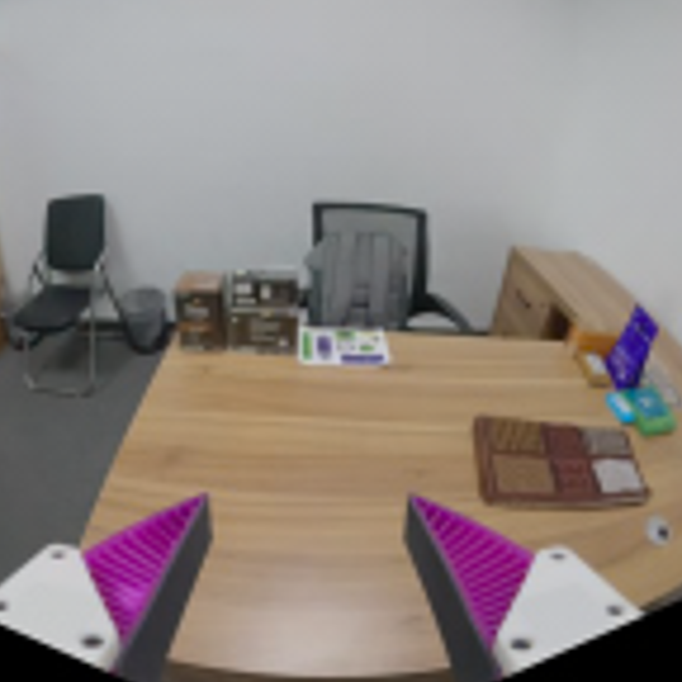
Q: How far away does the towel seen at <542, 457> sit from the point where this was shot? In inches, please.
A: About 25.3 inches.
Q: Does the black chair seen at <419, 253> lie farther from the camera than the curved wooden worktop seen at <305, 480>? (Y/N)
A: Y
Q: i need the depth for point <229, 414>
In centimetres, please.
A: That's 69.6 centimetres.
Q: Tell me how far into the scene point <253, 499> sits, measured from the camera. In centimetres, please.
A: 55.5 centimetres, roughly.
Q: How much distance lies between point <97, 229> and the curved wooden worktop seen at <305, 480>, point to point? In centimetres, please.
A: About 172.5 centimetres.
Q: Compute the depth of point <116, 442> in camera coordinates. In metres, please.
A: The depth is 1.506 metres.
